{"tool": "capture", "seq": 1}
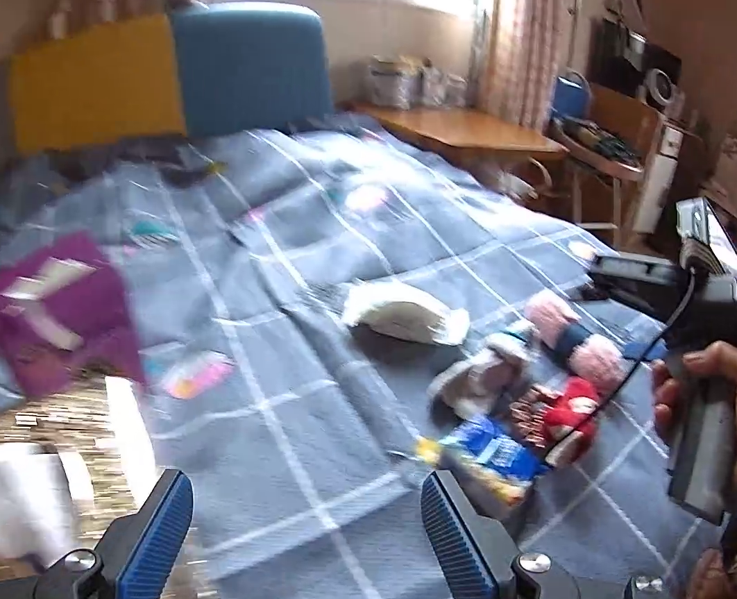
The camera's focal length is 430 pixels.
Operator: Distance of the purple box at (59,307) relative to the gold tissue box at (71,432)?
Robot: I get 92 millimeters.
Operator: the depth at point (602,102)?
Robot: Maybe 1805 millimeters.
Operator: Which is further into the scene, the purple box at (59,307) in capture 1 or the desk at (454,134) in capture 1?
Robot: That's the desk.
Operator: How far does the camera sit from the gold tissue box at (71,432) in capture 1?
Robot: 171 millimeters or so.
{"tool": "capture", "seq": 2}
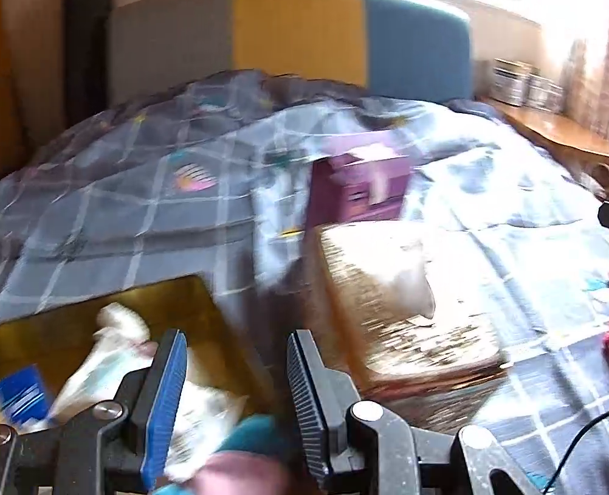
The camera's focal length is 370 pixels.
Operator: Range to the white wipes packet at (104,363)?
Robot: Roughly 239 millimeters.
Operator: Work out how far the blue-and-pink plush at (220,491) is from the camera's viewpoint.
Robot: Around 182 millimeters.
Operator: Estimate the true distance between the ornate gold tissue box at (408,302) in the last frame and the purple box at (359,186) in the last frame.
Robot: Somewhere around 147 millimeters.
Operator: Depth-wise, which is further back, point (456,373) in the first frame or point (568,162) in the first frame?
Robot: Point (568,162) in the first frame is further away.
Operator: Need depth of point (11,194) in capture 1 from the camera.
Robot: Estimated at 592 millimeters.
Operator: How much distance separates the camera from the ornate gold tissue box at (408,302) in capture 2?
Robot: Its depth is about 237 millimeters.
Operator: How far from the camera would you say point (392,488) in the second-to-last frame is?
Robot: It's roughly 288 millimeters from the lens.
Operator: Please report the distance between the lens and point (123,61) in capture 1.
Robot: 725 millimeters, roughly.
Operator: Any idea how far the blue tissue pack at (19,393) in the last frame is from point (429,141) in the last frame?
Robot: Roughly 815 millimeters.
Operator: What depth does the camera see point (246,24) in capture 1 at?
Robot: Around 838 millimeters.
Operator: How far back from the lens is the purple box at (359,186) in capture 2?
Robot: About 350 millimeters from the camera.
